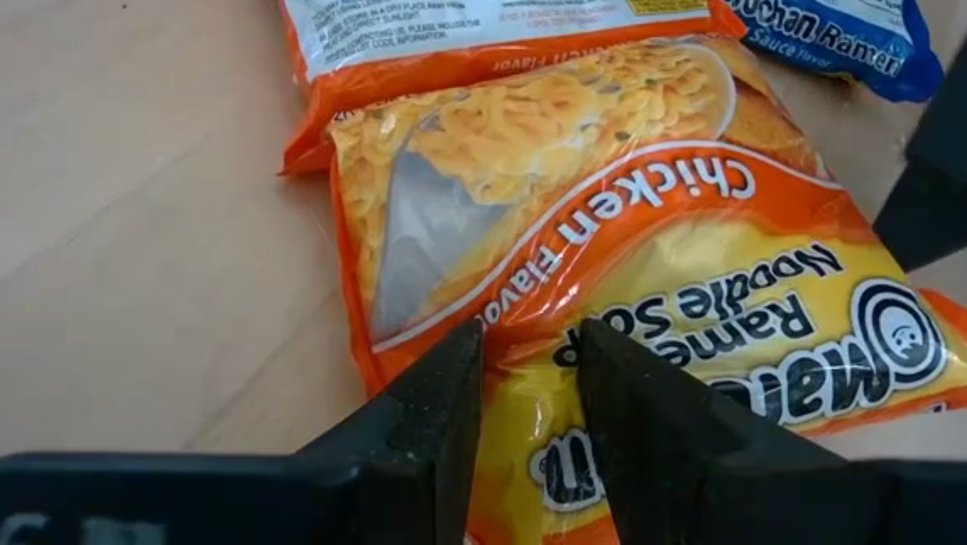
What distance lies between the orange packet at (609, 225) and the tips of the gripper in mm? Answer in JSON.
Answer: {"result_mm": 28}
